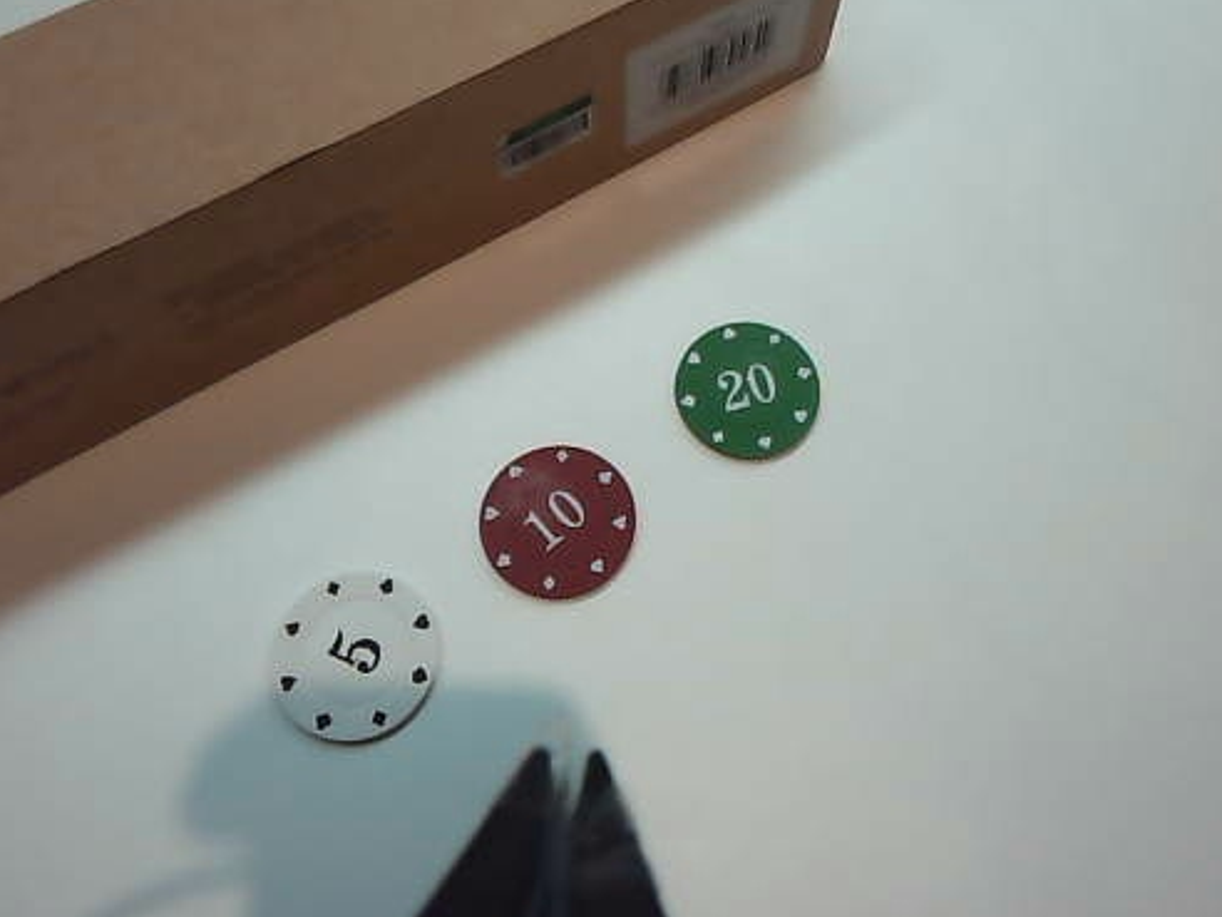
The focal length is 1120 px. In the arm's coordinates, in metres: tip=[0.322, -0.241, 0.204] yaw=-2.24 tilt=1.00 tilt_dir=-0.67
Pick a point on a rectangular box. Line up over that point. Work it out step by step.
Rectangular box: at (329, 95)
Spot straight below the gripper: (620, 895)
Gap right in the image ≈ -0.069 m
Gap up in the image ≈ 0.155 m
Image right, in the arm's axes = (cos(yaw), sin(yaw)) = (cos(-2.24), sin(-2.24)) = (-0.620, -0.784)
Image up, in the arm's axes = (-sin(yaw), cos(yaw)) = (0.784, -0.620)
Move = gap right × image right + gap up × image up = -0.069 × (-0.620, -0.784) + 0.155 × (0.784, -0.620) = (0.164, -0.042) m
Target = tip + move = (0.322, -0.241) + (0.164, -0.042) = (0.486, -0.283) m
Distance to move = √(0.164² + (-0.042)²) = 0.169 m
Already lined up (within 0.02 m)? 0.169 ≥ 0.02, so no
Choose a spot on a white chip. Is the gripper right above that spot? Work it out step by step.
White chip: at (356, 657)
Spot straight below the gripper: (620, 895)
Gap right in the image ≈ -0.064 m
Gap up in the image ≈ 0.049 m
Image right, in the arm's axes = (cos(yaw), sin(yaw)) = (cos(-2.24), sin(-2.24)) = (-0.620, -0.784)
Image up, in the arm's axes = (-sin(yaw), cos(yaw)) = (0.784, -0.620)
Move = gap right × image right + gap up × image up = -0.064 × (-0.620, -0.784) + 0.049 × (0.784, -0.620) = (0.078, 0.020) m
Target = tip + move = (0.322, -0.241) + (0.078, 0.020) = (0.400, -0.221) m
Distance to move = √(0.078² + 0.020²) = 0.081 m
Lined up (within 0.02 m)? 0.081 ≥ 0.02, so no
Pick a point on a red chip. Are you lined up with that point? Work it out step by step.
Red chip: at (557, 520)
Spot straight below the gripper: (620, 895)
Gap right in the image ≈ -0.020 m
Gap up in the image ≈ 0.083 m
Image right, in the arm's axes = (cos(yaw), sin(yaw)) = (cos(-2.24), sin(-2.24)) = (-0.620, -0.784)
Image up, in the arm's axes = (-sin(yaw), cos(yaw)) = (0.784, -0.620)
Move = gap right × image right + gap up × image up = -0.020 × (-0.620, -0.784) + 0.083 × (0.784, -0.620) = (0.077, -0.036) m
Target = tip + move = (0.322, -0.241) + (0.077, -0.036) = (0.399, -0.277) m
Distance to move = √(0.077² + (-0.036)²) = 0.085 m
Lined up (within 0.02 m)? 0.085 ≥ 0.02, so no
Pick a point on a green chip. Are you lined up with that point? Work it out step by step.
Green chip: at (748, 391)
Spot straight below the gripper: (620, 895)
Gap right in the image ≈ 0.028 m
Gap up in the image ≈ 0.121 m
Image right, in the arm's axes = (cos(yaw), sin(yaw)) = (cos(-2.24), sin(-2.24)) = (-0.620, -0.784)
Image up, in the arm's axes = (-sin(yaw), cos(yaw)) = (0.784, -0.620)
Move = gap right × image right + gap up × image up = 0.028 × (-0.620, -0.784) + 0.121 × (0.784, -0.620) = (0.078, -0.097) m
Target = tip + move = (0.322, -0.241) + (0.078, -0.097) = (0.400, -0.338) m
Distance to move = √(0.078² + (-0.097)²) = 0.124 m
Lined up (within 0.02 m)? 0.124 ≥ 0.02, so no
